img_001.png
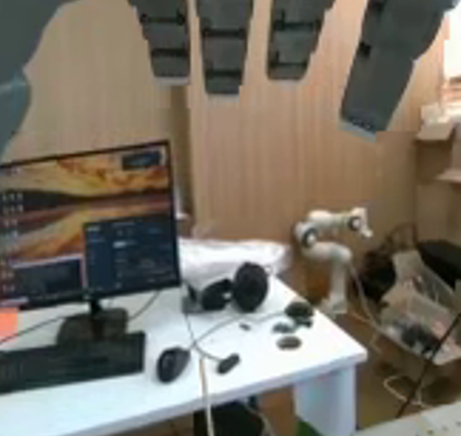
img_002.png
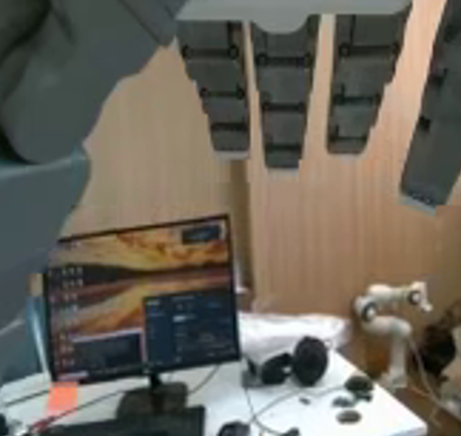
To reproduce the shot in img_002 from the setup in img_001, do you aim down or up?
up

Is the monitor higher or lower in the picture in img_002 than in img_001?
lower

